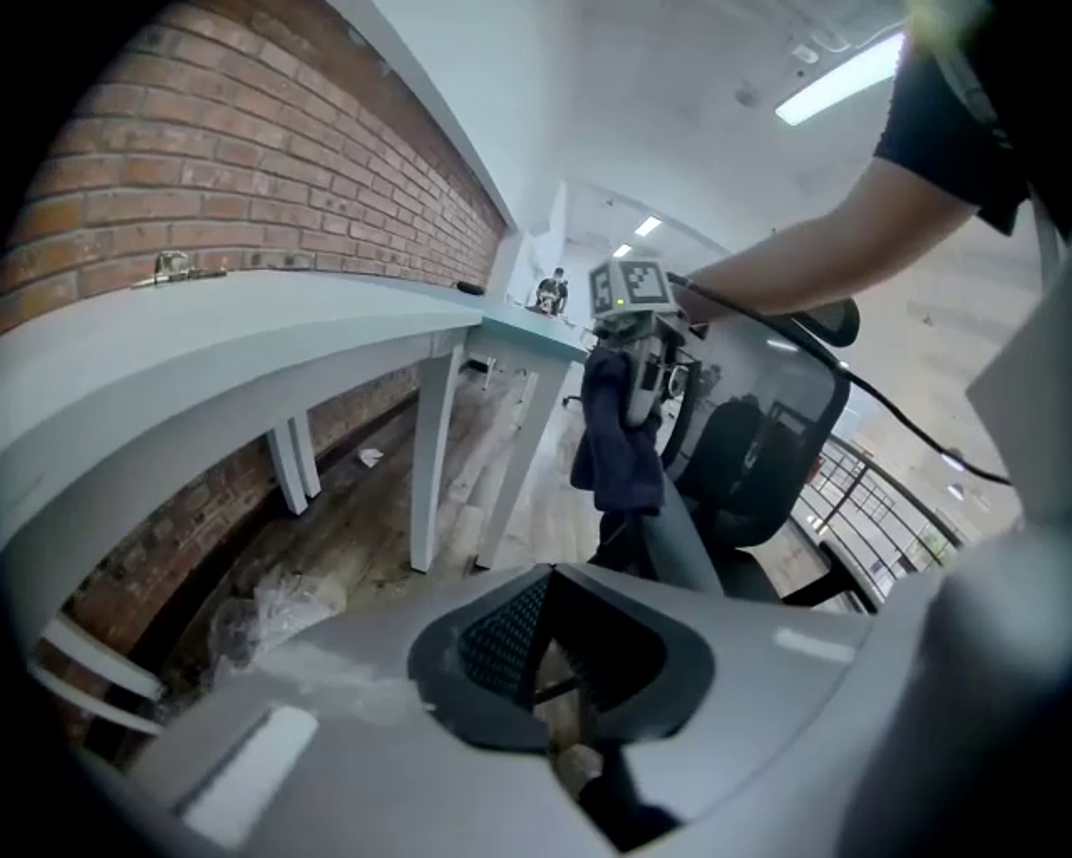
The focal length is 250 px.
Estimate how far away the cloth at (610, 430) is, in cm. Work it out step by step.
True size ≈ 8.7 cm
Opposite edges: (585, 430), (657, 430)
Size in pixels = 657 − 585 = 72 px
Distance = focal length × true size ÷ size in pixels = 250 × 8.7 ÷ 72 = 30.2 cm
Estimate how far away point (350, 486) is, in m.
0.872
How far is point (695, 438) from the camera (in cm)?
48.8
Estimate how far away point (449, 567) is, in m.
0.773
